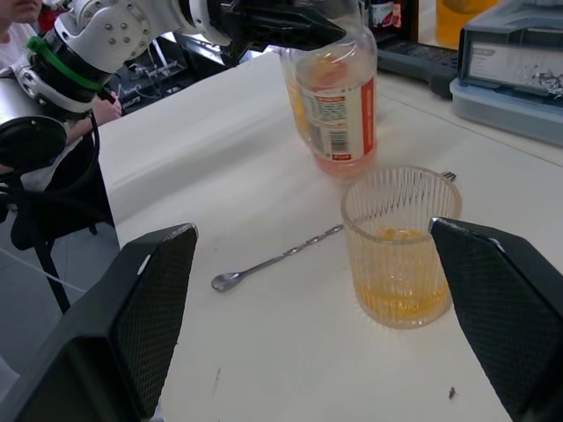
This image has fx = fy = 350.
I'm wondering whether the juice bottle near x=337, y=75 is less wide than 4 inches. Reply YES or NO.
YES

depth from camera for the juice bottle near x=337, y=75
Depth: 11.5 inches.

